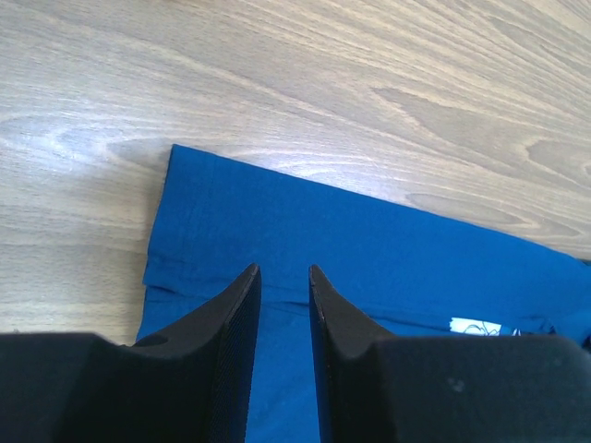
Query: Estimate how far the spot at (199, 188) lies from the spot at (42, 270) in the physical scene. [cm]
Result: about 9.5 cm
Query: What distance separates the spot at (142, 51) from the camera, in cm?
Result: about 20.0 cm
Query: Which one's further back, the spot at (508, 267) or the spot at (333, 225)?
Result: the spot at (508, 267)
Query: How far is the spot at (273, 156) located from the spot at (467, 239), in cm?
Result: about 19.5 cm
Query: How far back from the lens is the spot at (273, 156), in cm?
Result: about 24.1 cm
